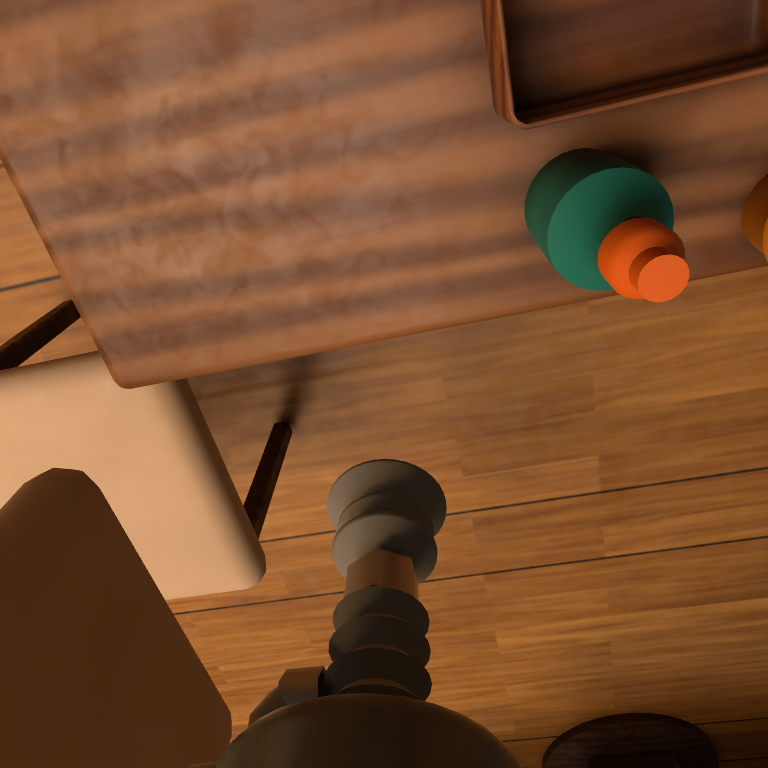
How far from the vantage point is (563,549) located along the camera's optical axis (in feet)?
5.771

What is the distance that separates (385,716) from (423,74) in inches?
18.90

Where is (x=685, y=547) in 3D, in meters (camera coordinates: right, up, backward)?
(0.897, -0.487, -1.736)

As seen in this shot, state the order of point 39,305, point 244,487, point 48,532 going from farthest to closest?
point 244,487 → point 39,305 → point 48,532

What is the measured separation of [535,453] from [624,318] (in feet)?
1.414

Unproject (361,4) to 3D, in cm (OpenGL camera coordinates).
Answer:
(-1.7, 28.2, -43.3)

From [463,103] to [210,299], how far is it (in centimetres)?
28.3

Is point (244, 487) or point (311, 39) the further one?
point (244, 487)

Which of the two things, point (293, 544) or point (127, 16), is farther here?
point (293, 544)

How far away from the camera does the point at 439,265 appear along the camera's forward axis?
0.527 m

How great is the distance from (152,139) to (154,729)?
2.100 ft

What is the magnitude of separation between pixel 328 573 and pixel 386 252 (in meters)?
1.518

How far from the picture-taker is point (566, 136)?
1.546 feet

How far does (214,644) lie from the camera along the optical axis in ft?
6.698

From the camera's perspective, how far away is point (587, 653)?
1985 mm

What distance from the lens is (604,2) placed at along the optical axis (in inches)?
16.66

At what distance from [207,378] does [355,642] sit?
4.931ft

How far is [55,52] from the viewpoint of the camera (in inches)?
17.98

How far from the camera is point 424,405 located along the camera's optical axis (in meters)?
1.533

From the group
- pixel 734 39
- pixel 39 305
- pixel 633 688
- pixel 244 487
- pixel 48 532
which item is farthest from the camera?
pixel 633 688

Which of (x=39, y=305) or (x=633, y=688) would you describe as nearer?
(x=39, y=305)

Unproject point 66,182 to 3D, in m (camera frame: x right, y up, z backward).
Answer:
(-0.275, 0.174, -0.505)

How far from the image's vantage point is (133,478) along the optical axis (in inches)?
39.26
